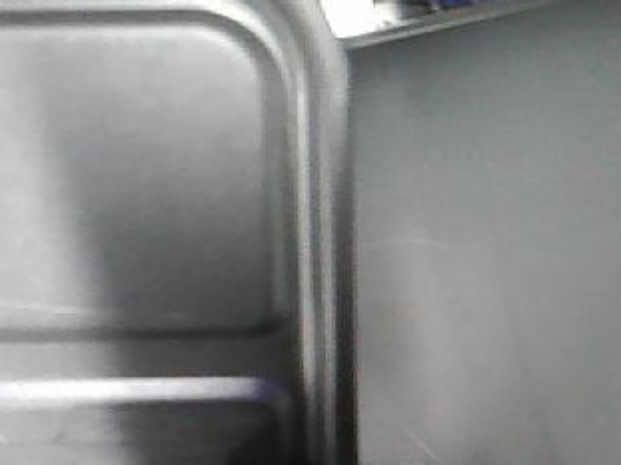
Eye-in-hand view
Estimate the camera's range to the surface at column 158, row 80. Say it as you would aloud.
twelve centimetres
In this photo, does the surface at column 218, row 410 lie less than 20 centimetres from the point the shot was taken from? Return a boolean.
true
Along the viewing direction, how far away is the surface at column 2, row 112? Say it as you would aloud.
twelve centimetres
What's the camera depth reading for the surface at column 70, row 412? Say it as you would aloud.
thirteen centimetres
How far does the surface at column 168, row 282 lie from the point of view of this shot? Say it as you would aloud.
twelve centimetres
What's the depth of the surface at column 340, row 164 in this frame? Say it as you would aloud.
eleven centimetres
